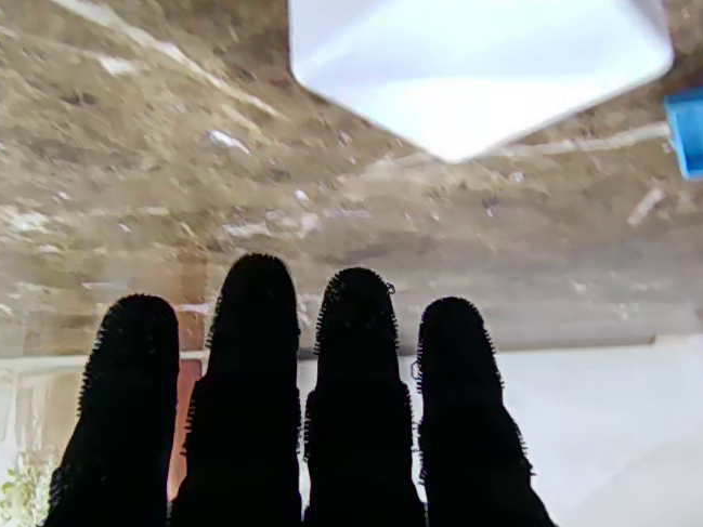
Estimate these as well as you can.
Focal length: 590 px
closer one? pixel (47,5) / pixel (603,168)
Format: JSON

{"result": "pixel (47,5)"}

How far from the camera would you say pixel (576,172) is in cm? Roughly is fine. Format: JSON

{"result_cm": 23}

Seen from the camera, which is farther off, pixel (212,174) or pixel (288,248)? Format: JSON

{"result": "pixel (288,248)"}

the camera and pixel (181,134) more than 8.2cm apart? Format: JSON

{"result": true}

Checking: how far is pixel (412,195) from my camera right now in cm? Roughly is fine. Format: JSON

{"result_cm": 24}

Pixel (181,134) and pixel (47,5): distance in cm? Roughly is fine. Format: JSON

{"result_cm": 6}

